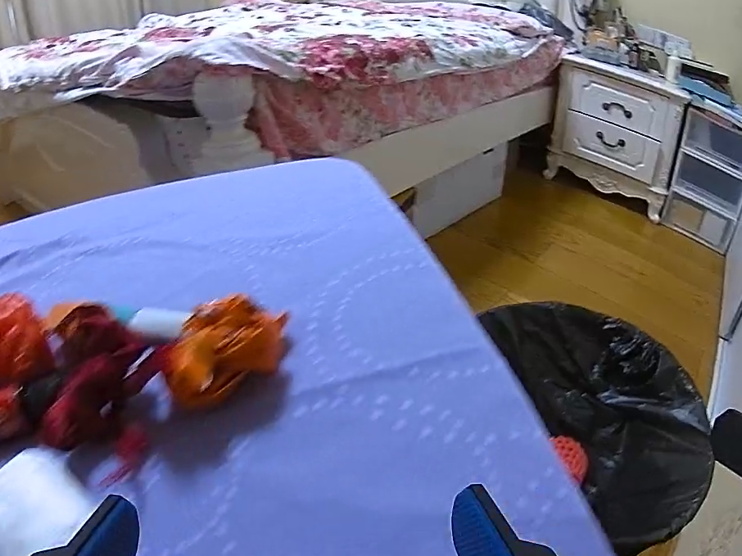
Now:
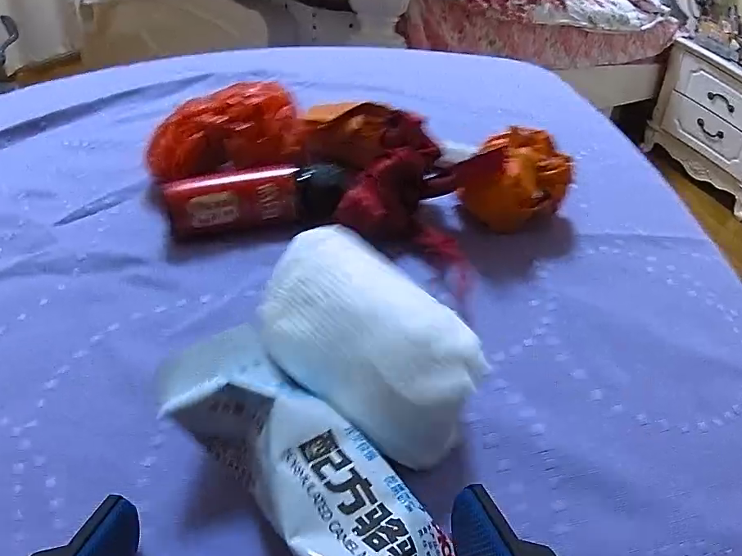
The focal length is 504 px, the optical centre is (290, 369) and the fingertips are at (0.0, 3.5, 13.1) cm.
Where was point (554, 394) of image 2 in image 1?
out of view
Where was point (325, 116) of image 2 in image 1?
[56, 320]
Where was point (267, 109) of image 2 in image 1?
out of view
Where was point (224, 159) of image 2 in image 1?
out of view
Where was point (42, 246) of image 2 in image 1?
out of view
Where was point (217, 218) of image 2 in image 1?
out of view
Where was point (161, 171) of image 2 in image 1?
out of view
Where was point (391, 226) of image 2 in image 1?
[93, 432]
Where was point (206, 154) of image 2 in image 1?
out of view
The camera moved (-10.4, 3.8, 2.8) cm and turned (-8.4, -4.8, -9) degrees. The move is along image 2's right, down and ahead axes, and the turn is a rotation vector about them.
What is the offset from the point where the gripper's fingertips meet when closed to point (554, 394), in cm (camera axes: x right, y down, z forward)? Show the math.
In image 1: out of view, so can't triangulate
Depth by eye ≈ 14.0 cm
Right of the camera ≈ 8.2 cm
Down from the camera ≈ 0.8 cm
Offset = (right, down, depth) - fingertips = (8.2, 0.8, 14.0) - (0.0, 3.5, 13.1) = (8.2, -2.7, 0.9) cm
Is that point where the fingertips would close? no
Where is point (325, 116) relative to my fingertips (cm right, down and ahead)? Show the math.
In image 1: (56, 320)
Lens distortion: too large to triangulate
Depth by eye ≈ 20.1 cm
Right of the camera ≈ 1.6 cm
Down from the camera ≈ -11.1 cm
Offset = (right, down, depth) - fingertips = (1.6, -11.1, 20.1) - (0.0, 3.5, 13.1) = (1.6, -14.6, 7.0) cm
Is that point where the fingertips would close? no
